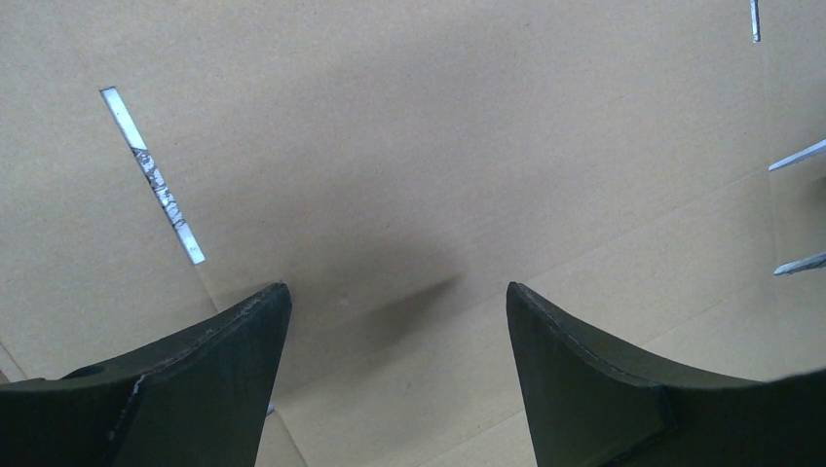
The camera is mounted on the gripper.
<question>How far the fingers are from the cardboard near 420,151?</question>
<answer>2 inches</answer>
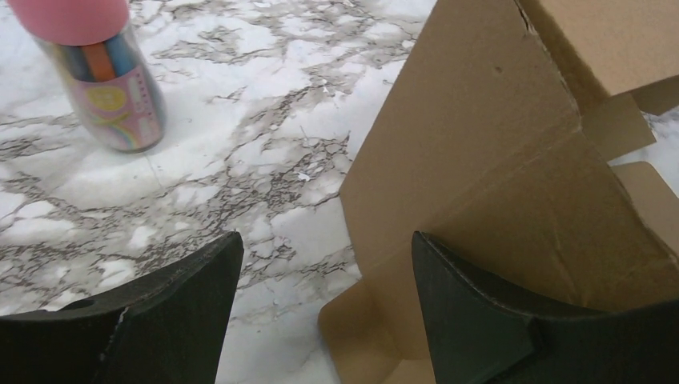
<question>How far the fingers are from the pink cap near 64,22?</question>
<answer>5 inches</answer>
